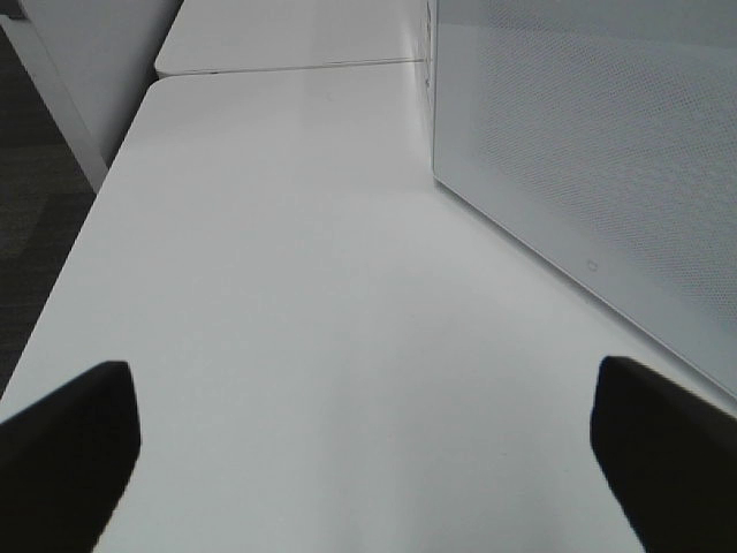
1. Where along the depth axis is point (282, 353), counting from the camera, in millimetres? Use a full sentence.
Along the camera's viewing axis, point (282, 353) is 424 millimetres out.
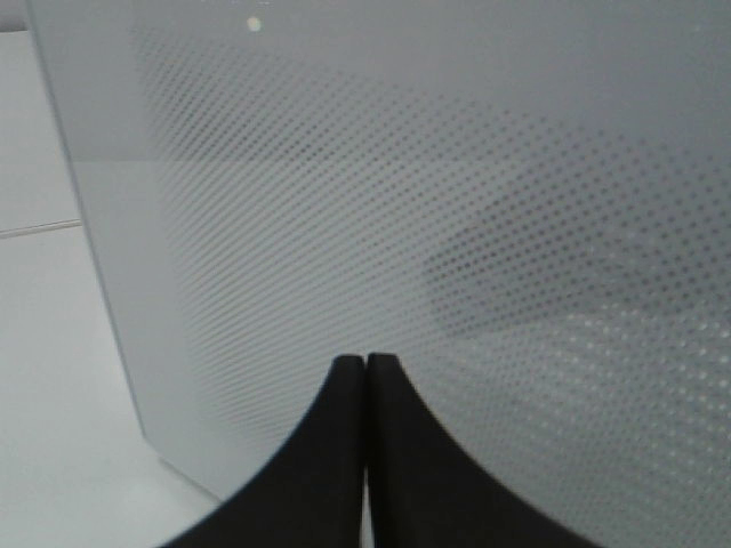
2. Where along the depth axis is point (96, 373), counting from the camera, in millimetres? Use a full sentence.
Along the camera's viewing axis, point (96, 373) is 305 millimetres out.
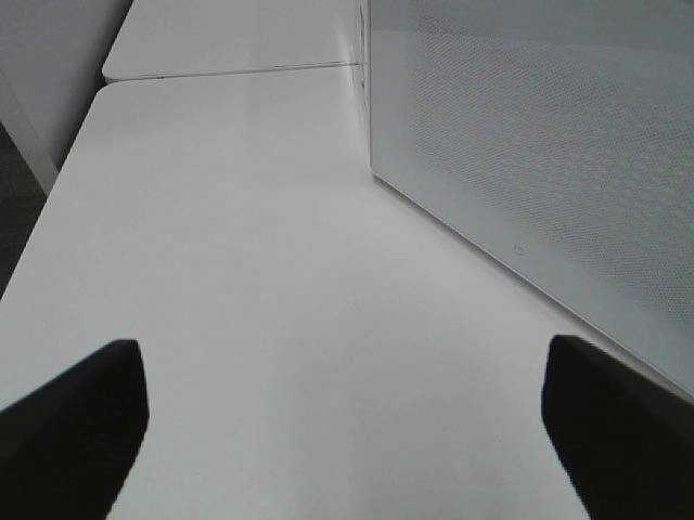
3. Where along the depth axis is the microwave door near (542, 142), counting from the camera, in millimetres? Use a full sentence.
Along the camera's viewing axis, the microwave door near (542, 142) is 338 millimetres out.
